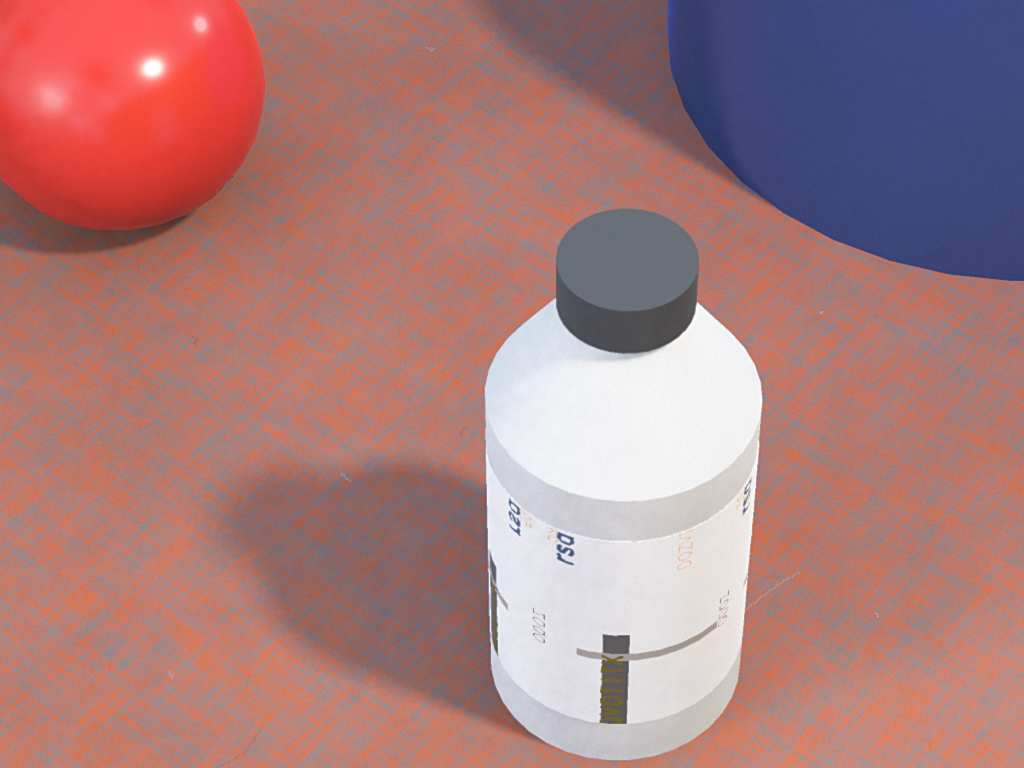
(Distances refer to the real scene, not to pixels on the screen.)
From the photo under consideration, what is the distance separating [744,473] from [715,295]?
0.534ft

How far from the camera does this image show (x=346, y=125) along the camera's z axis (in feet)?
2.76

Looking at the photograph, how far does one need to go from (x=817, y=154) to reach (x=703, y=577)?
0.588ft

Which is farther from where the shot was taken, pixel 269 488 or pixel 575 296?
pixel 269 488

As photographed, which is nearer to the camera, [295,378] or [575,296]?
[575,296]

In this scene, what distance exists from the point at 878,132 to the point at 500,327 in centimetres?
11.4

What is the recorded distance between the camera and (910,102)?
75.8 centimetres

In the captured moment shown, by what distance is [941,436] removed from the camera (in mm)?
761

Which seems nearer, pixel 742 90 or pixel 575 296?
pixel 575 296

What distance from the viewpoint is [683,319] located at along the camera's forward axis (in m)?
0.61

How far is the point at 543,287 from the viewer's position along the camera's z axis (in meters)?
0.80

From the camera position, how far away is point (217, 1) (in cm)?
78.2

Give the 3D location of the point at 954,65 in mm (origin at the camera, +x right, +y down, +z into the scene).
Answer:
(113, -81, 743)

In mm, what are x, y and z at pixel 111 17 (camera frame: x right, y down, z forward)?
(-105, -96, 764)

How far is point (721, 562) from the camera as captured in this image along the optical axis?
653 mm

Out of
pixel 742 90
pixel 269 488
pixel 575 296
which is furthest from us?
pixel 742 90

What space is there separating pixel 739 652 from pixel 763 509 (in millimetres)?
57

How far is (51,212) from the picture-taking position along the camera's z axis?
789 millimetres

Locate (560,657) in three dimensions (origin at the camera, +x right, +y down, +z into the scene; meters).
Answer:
(0.011, 0.063, 0.670)

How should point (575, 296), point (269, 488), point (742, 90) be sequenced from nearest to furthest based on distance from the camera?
point (575, 296) → point (269, 488) → point (742, 90)

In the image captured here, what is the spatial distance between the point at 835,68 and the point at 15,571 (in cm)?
24.8

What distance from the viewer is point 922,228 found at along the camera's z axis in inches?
31.12

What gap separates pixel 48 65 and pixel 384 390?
0.401ft
